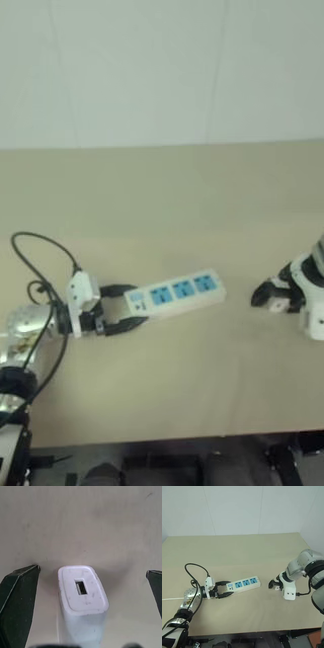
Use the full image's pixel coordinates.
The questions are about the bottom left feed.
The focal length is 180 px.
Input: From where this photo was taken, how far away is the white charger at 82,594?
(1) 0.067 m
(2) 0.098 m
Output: (2)
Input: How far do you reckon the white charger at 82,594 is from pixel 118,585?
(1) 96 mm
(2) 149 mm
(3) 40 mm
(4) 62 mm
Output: (3)
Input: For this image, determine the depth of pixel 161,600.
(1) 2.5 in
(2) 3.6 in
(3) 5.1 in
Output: (2)
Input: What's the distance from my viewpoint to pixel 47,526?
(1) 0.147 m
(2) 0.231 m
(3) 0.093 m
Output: (3)
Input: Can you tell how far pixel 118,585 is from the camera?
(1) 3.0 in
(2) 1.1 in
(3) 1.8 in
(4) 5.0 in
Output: (4)
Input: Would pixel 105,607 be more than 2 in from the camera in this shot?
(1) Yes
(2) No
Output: (1)
